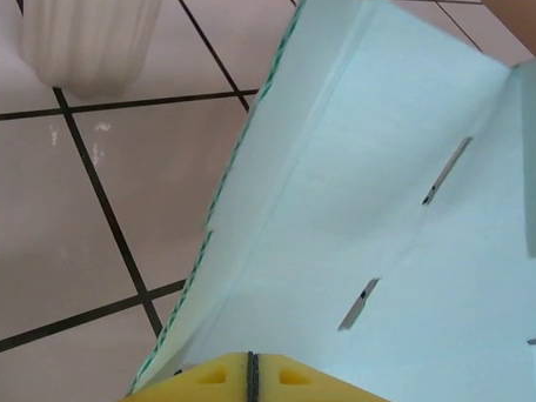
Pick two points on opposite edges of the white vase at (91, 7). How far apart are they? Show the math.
Physical span ≈ 5.7 cm
Opposite edges: (25, 5), (159, 10)
Apparent span = √((159 − 25)² + (10 − 5)²) = 134 px
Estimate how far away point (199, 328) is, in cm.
10.9
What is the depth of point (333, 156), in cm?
9.9
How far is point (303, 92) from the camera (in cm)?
9.2
